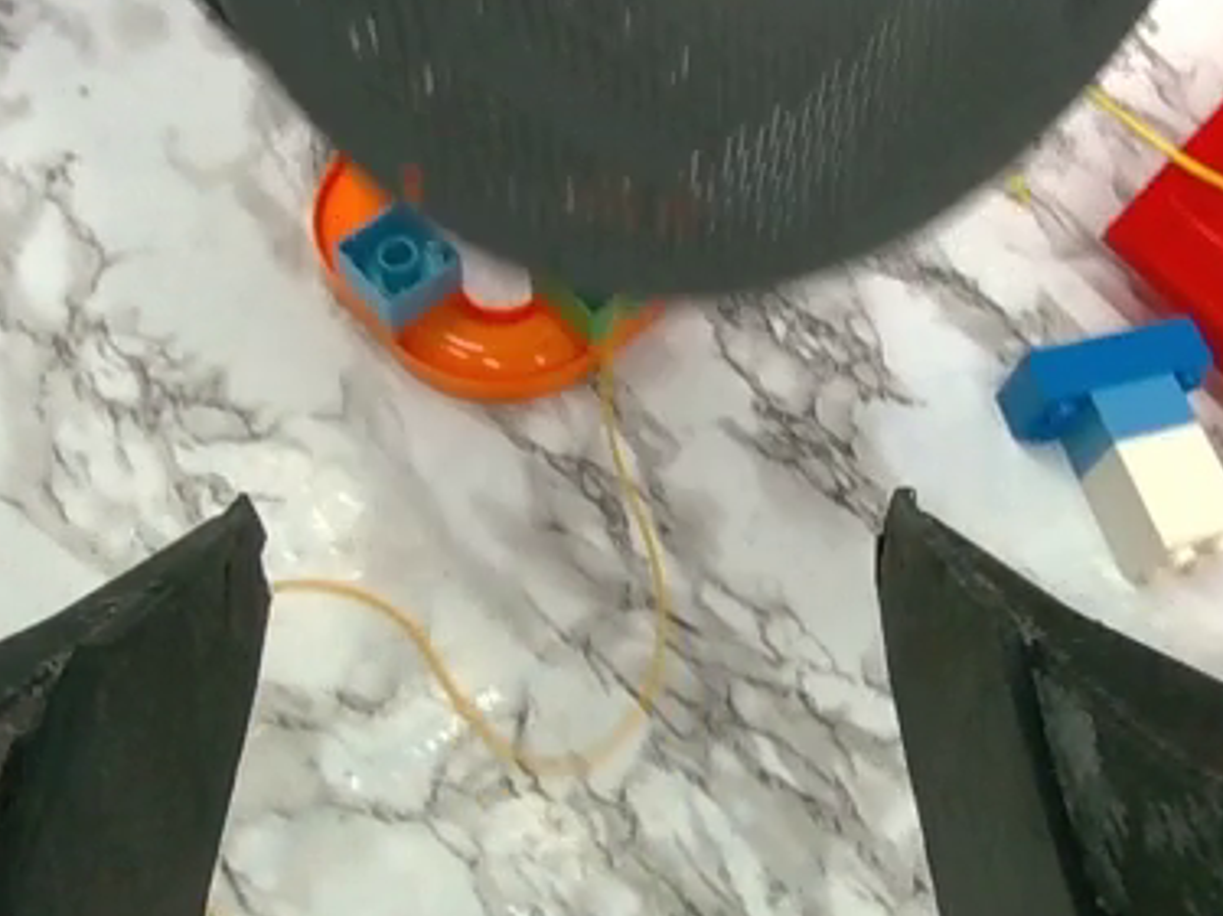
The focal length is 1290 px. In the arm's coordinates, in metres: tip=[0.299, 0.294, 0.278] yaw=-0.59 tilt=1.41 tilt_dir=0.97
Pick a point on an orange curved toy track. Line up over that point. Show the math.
Orange curved toy track: pixel (477, 353)
Going straight down, the gripper lands at: (538, 905)
Offset right in the image ~ -0.026 m
Offset up in the image ~ 0.177 m
Image right, in the arm's axes = (cos(yaw), sin(yaw)) = (cos(-0.59), sin(-0.59)) = (0.831, -0.556)
Image up, in the arm's axes = (-sin(yaw), cos(yaw)) = (0.556, 0.831)
Move = offset right * image right + offset up * image up = -0.026 * (0.831, -0.556) + 0.177 * (0.556, 0.831) = (0.077, 0.162) m
Goal = tip + move = (0.299, 0.294) + (0.077, 0.162) = (0.376, 0.456) m
Length of the move = sqrt(0.077**2 + 0.162**2) = 0.179 m
Lined up already (within 0.02 m)? 0.179 >= 0.02, so no
